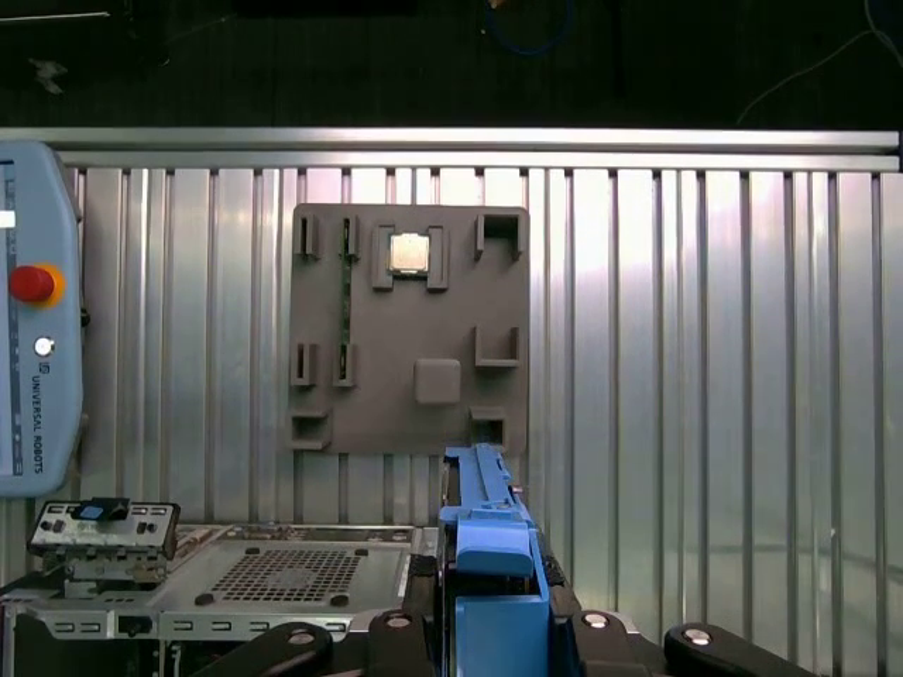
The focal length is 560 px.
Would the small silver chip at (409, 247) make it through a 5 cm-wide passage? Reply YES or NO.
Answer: YES
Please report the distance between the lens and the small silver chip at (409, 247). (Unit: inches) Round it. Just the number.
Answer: 19
